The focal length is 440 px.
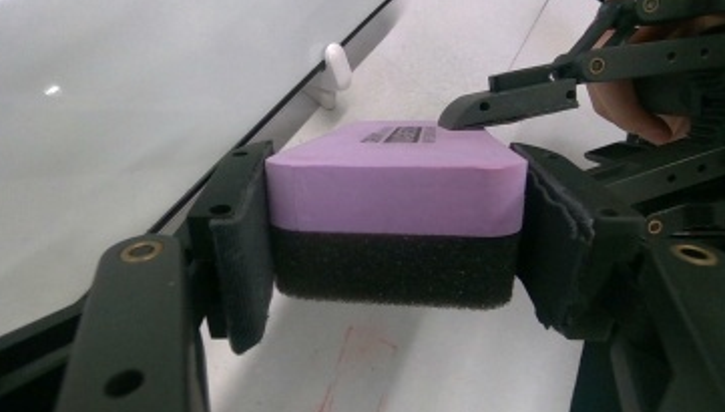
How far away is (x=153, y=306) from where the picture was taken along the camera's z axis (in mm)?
64

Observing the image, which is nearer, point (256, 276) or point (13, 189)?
point (256, 276)

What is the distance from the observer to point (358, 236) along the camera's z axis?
3.49 inches

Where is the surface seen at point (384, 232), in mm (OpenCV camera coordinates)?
(4, 5, 87)

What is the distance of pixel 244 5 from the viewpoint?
16.4 centimetres

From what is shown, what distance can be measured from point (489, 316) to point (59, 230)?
0.18 metres

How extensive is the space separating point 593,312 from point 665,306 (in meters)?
0.02

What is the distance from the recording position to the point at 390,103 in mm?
255

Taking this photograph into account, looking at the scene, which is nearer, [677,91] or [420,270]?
[420,270]

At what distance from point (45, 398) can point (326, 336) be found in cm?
12.4

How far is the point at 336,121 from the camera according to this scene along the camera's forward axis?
23.5 cm

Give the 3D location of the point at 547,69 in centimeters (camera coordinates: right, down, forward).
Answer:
(5.9, -4.3, 13.9)

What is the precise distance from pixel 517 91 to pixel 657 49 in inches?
1.79

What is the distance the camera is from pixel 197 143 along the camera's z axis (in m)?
0.16

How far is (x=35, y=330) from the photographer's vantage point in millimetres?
72

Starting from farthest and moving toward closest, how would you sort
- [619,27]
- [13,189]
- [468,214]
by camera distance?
[619,27] > [13,189] > [468,214]

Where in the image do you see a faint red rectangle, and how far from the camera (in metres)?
[356, 388], 0.176 metres

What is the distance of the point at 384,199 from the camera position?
0.09 meters
